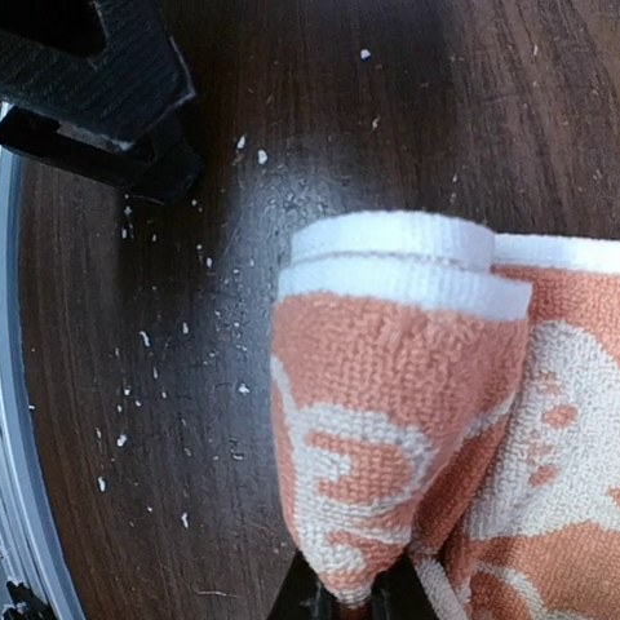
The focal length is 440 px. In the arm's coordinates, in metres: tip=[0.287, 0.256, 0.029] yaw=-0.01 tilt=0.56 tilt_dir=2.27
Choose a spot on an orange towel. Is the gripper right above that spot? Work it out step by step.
Orange towel: pixel (513, 410)
Going straight down, the gripper lands at: (380, 507)
Error right in the picture: about 0.034 m
Error up in the picture: about 0.033 m
Picture right, in the arm's axes = (cos(yaw), sin(yaw)) = (cos(-0.01), sin(-0.01)) = (1.000, -0.010)
Picture up, in the arm's axes = (-sin(yaw), cos(yaw)) = (0.010, 1.000)
Move = error right * picture right + error up * picture up = 0.034 * (1.000, -0.010) + 0.033 * (0.010, 1.000) = (0.034, 0.033) m
Goal = tip + move = (0.287, 0.256) + (0.034, 0.033) = (0.321, 0.289) m
Distance to move = sqrt(0.034^2 + 0.033^2) = 0.047 m
Lined up (within 0.02 m)? 0.047 >= 0.02, so no
